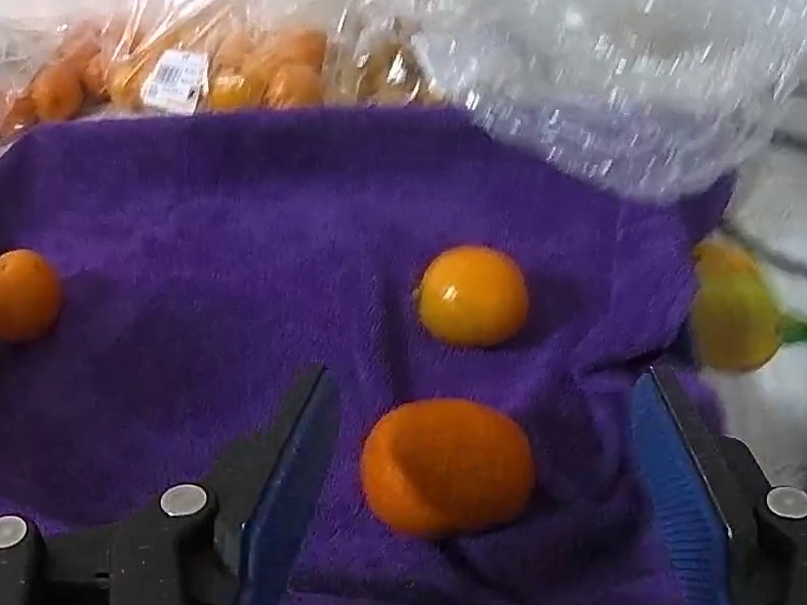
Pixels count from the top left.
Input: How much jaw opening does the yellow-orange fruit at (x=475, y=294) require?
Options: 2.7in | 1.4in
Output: 1.4in
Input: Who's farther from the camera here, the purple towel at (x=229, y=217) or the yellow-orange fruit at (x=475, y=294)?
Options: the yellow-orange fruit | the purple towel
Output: the purple towel
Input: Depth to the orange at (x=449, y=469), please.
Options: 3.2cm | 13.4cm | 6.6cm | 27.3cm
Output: 13.4cm
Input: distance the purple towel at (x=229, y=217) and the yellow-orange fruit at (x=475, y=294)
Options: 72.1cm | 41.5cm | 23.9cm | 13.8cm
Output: 13.8cm
